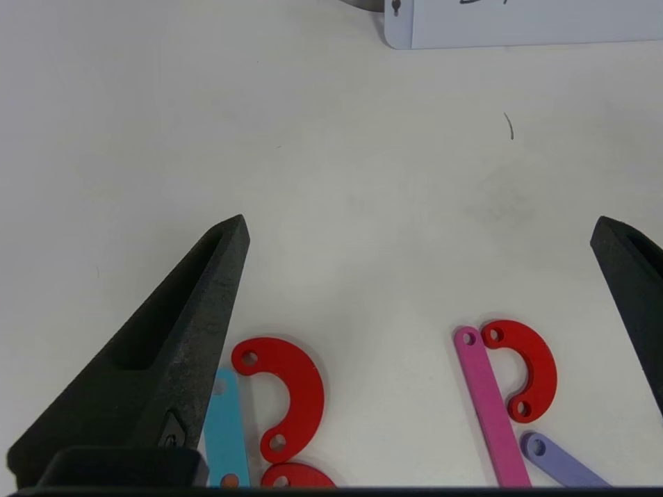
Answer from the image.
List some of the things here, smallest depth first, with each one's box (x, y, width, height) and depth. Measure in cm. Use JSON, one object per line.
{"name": "light blue plastic strip", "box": [204, 368, 46, 119], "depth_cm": 24.0}
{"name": "red curved plastic piece", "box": [261, 463, 75, 25], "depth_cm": 24.7}
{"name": "red curved plastic piece", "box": [231, 337, 94, 127], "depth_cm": 26.5}
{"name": "pink plastic strip", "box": [454, 327, 78, 160], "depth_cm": 27.5}
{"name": "purple plastic strip", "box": [521, 432, 88, 55], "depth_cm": 28.6}
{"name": "red curved plastic piece", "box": [481, 320, 76, 103], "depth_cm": 29.7}

